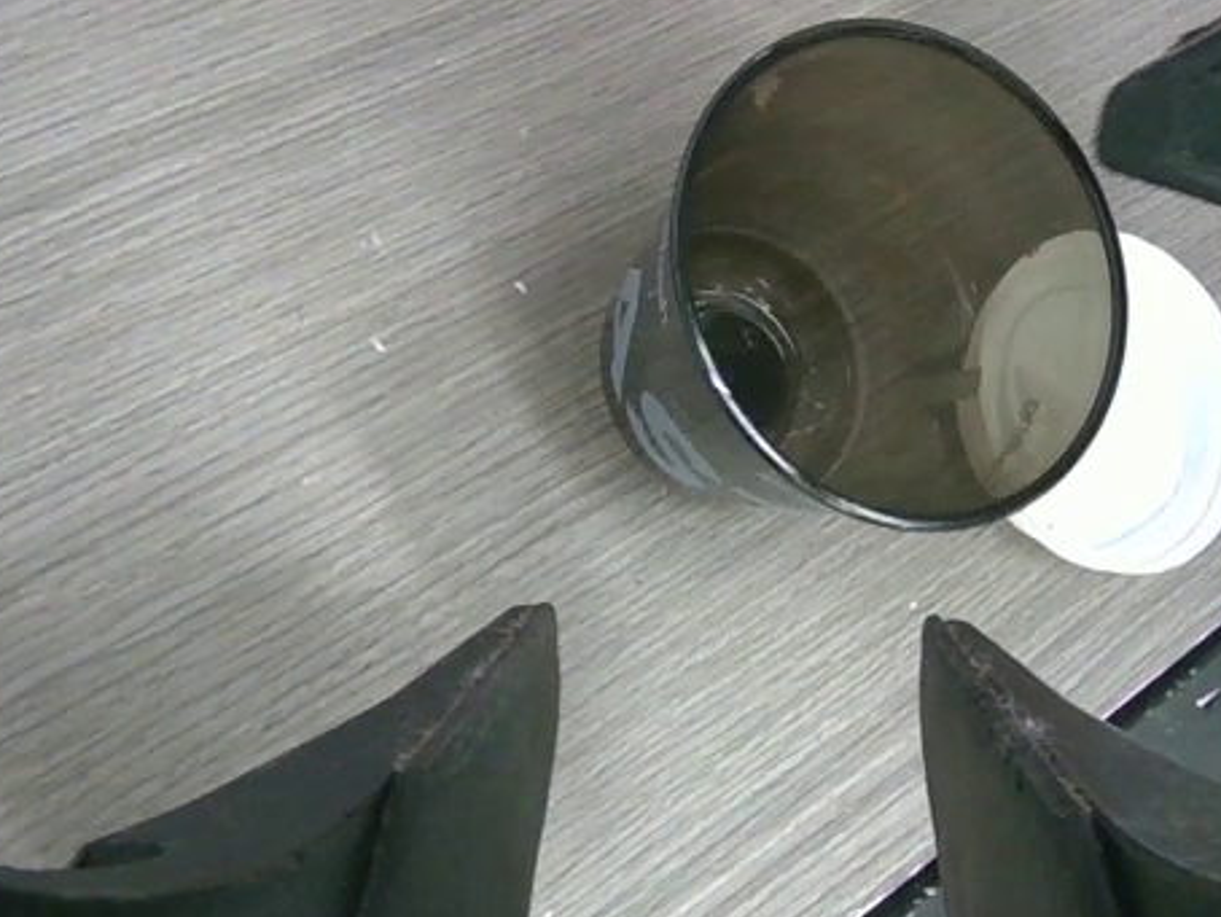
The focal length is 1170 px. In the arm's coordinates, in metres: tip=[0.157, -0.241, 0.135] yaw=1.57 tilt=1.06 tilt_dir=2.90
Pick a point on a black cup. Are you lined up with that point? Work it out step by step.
Black cup: pixel (886, 173)
Spot straight below the gripper: (528, 652)
Offset right in the image ≈ 0.054 m
Offset up in the image ≈ 0.094 m
Image right, in the arm's axes = (cos(yaw), sin(yaw)) = (cos(1.57), sin(1.57)) = (0.001, 1.000)
Image up, in the arm's axes = (-sin(yaw), cos(yaw)) = (-1.000, 0.001)
Move = offset right × image right + offset up × image up = 0.054 × (0.001, 1.000) + 0.094 × (-1.000, 0.001) = (-0.094, 0.054) m
New position = tip + move = (0.157, -0.241) + (-0.094, 0.054) = (0.063, -0.187) m
Distance to move = √((-0.094)² + 0.054²) = 0.108 m
Lined up (within 0.02 m)? 0.108 ≥ 0.02, so no
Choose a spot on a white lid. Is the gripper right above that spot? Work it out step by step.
White lid: pixel (1130, 514)
Spot straight below the gripper: (528, 652)
Offset right in the image ≈ 0.166 m
Offset up in the image ≈ 0.038 m
Image right, in the arm's axes = (cos(yaw), sin(yaw)) = (cos(1.57), sin(1.57)) = (0.001, 1.000)
Image up, in the arm's axes = (-sin(yaw), cos(yaw)) = (-1.000, 0.001)
Move = offset right × image right + offset up × image up = 0.166 × (0.001, 1.000) + 0.038 × (-1.000, 0.001) = (-0.038, 0.166) m
New position = tip + move = (0.157, -0.241) + (-0.038, 0.166) = (0.119, -0.075) m
Distance to move = √((-0.038)² + 0.166²) = 0.170 m
Lined up (within 0.02 m)? 0.170 ≥ 0.02, so no
